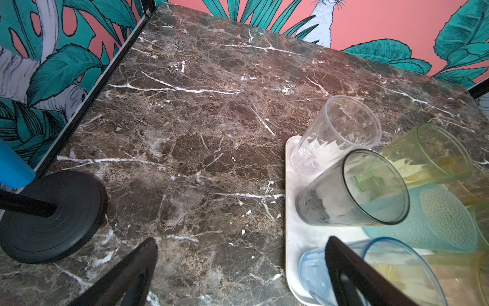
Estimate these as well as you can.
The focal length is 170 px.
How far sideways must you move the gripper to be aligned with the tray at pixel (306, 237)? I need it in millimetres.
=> 114 millimetres to the right, more or less.
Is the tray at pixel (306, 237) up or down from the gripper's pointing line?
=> In the gripper's own frame, pointing straight at the tray at pixel (306, 237) requires the gripper to move down.
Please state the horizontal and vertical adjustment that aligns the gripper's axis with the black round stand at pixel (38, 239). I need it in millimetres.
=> It's 256 millimetres to the left and 107 millimetres down in the gripper's frame.
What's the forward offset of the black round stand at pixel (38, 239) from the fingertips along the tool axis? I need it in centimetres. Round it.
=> Around 8 centimetres to go.
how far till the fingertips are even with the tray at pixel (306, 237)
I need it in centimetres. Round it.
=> 14 centimetres or so.
